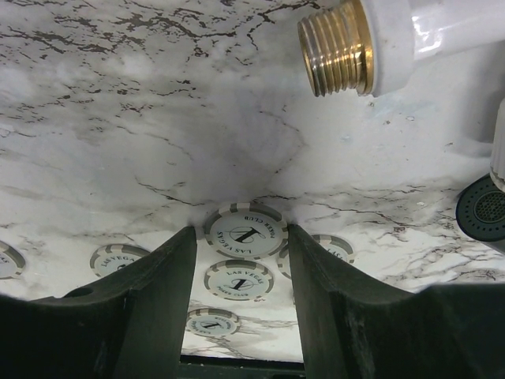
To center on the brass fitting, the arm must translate right.
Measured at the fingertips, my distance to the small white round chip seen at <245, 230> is 0.003 metres.
